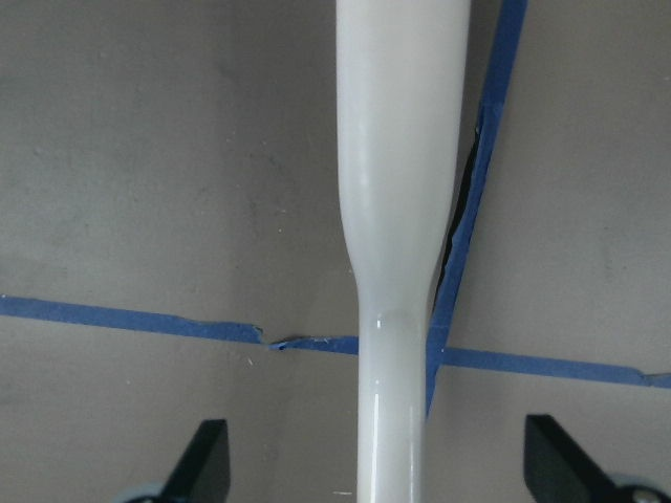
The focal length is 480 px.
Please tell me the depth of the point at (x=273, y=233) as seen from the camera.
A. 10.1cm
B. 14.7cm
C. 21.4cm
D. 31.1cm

C

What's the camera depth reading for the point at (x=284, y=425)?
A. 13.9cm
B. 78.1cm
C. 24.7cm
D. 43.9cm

C

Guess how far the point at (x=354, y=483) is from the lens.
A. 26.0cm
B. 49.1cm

A

